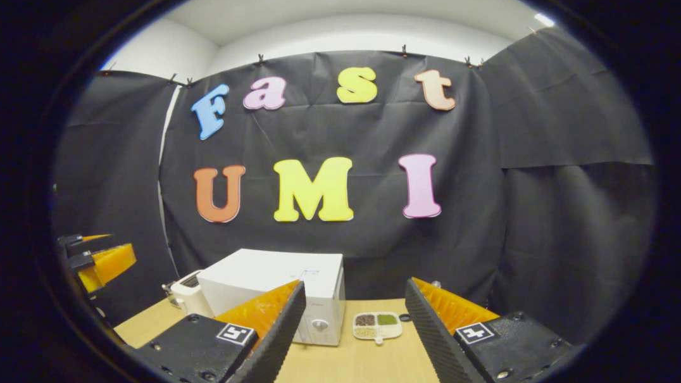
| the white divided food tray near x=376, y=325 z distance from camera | 531 mm |
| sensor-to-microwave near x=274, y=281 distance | 481 mm |
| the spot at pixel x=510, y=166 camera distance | 684 mm |
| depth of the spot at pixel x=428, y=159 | 830 mm |
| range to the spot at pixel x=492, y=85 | 672 mm |
